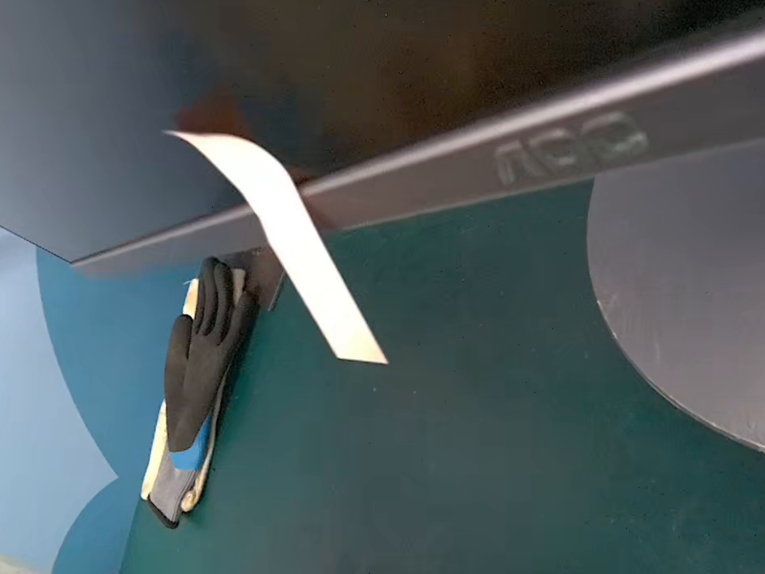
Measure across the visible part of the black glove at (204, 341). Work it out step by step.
True span ≈ 16.1 cm
Opposite edges: (166, 422), (233, 280)
Span in the image = √((233 - 166)² + (422 - 280)²) = 157 px
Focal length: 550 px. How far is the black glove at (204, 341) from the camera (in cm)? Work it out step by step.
Depth = focal length × true span / span in the image = 550 × 16.1 / 157 = 56.4 cm
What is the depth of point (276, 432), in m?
0.48
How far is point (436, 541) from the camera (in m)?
0.32
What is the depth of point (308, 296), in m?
0.15
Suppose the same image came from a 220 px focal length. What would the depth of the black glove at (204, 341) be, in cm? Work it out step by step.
Depth = focal length × true span / span in the image = 220 × 16.1 / 157 = 22.6 cm
